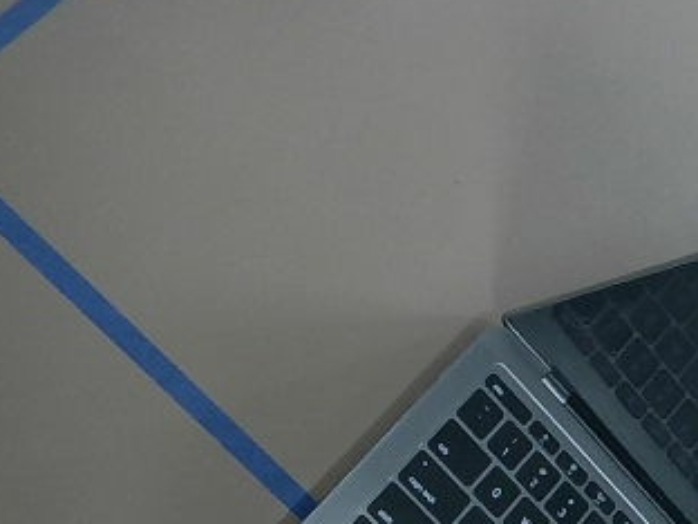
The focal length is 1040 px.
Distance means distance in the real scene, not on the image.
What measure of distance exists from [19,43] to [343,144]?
0.432 feet

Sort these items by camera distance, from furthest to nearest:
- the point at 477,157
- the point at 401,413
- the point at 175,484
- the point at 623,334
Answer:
1. the point at 477,157
2. the point at 401,413
3. the point at 175,484
4. the point at 623,334

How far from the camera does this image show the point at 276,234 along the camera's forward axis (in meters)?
0.44

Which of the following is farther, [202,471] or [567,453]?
[567,453]

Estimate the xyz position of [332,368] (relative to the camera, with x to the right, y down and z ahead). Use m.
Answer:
(-0.007, 0.044, 0.434)

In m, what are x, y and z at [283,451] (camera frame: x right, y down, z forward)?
(-0.027, 0.077, 0.423)

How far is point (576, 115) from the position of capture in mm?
485

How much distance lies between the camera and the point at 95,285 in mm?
416

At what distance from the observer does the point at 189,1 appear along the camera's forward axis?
1.465 ft

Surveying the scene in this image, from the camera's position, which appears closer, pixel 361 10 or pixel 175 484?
pixel 175 484

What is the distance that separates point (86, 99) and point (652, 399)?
0.25 m

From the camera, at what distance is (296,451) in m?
0.42

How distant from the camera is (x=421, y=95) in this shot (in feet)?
1.53

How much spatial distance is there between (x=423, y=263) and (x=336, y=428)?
3.22 inches

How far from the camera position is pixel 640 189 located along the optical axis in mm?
487

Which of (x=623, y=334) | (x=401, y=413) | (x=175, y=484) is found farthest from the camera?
(x=401, y=413)

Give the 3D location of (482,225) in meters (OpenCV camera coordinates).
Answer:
(0.059, -0.016, 0.463)

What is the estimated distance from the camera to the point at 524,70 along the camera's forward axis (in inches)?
18.98

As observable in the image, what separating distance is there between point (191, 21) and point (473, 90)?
0.409ft

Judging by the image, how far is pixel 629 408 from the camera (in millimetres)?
422

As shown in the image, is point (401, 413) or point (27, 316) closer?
point (27, 316)

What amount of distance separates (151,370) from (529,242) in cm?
17.5
